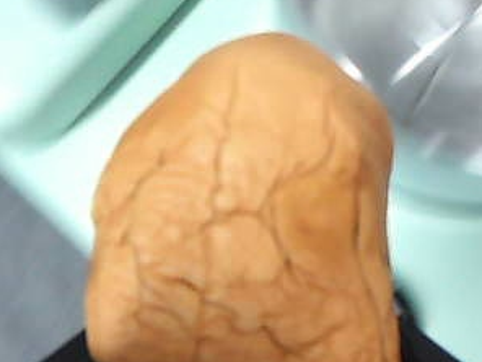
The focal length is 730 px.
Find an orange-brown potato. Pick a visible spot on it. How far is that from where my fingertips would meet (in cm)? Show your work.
Where the fingertips would meet: pixel (250, 345), depth ≈ 12.3 cm
Orange-brown potato: pixel (243, 333), depth ≈ 9.9 cm
Ahead = object depth − fingertip depth = 9.9 − 12.3 = -2.4 cm
Right of the fingertips ≈ -0.1 cm
Down from the fingertips ≈ -0.8 cm
Distance = √(ahead² + right² + down²) = √((-2.4)² + (-0.1)² + (-0.8)²) = 2.5 cm
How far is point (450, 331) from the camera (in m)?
0.275
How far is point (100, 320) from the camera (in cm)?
10.4
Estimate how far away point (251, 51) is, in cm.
11.5
